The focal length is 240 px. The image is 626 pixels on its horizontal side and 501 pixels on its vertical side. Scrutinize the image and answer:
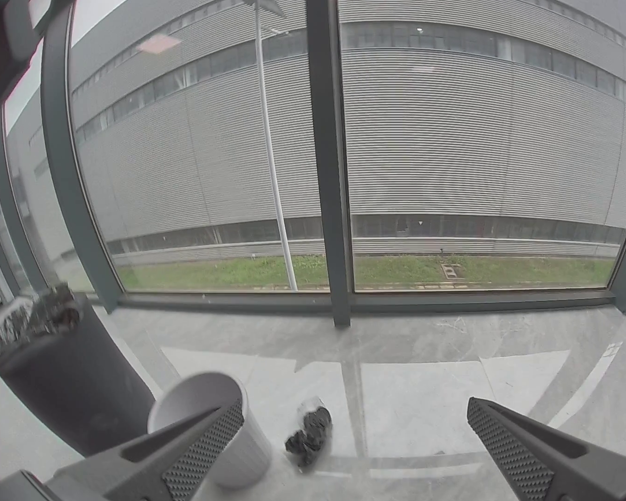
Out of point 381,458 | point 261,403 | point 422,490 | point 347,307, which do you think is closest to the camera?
point 422,490

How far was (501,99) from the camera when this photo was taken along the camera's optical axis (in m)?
0.58

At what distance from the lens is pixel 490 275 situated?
0.84 meters

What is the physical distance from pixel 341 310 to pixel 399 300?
25.3 cm

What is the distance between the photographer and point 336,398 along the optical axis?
2.037ft

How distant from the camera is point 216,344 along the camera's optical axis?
922 mm

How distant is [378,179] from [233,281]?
80.1 centimetres

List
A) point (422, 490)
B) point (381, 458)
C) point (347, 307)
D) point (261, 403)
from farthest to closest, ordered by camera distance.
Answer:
point (347, 307) → point (261, 403) → point (381, 458) → point (422, 490)

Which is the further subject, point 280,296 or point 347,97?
point 280,296

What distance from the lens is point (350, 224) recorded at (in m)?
0.89

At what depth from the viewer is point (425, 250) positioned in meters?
0.87

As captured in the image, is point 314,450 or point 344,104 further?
point 344,104

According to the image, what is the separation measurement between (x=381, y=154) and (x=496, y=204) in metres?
0.46

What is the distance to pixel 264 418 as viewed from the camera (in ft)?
1.95

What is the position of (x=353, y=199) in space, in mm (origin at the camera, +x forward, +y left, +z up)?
(854, -141, 185)

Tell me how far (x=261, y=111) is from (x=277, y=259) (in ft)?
1.90

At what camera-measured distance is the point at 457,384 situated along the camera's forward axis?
567mm

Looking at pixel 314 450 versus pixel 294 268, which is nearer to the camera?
pixel 314 450

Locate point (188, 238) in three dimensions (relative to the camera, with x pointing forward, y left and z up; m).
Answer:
(1.093, 0.589, 0.064)

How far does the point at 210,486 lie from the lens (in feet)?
1.36

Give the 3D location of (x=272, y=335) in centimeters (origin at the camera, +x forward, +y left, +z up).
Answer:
(92.8, 16.9, -33.6)

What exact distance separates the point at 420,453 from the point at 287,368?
49.4cm

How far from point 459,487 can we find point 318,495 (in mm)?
327
